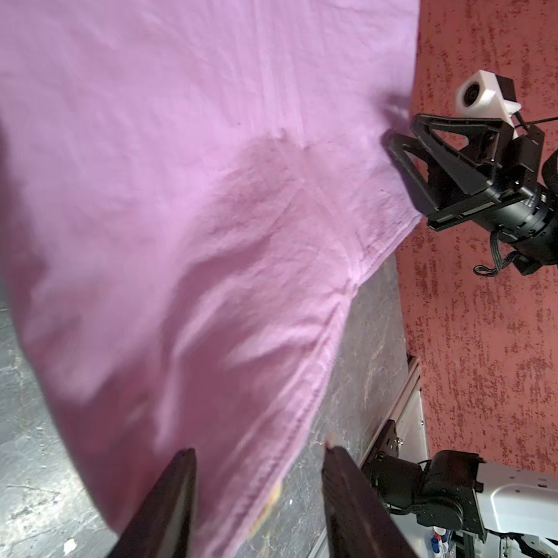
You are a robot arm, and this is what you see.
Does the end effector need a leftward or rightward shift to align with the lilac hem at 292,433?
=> right
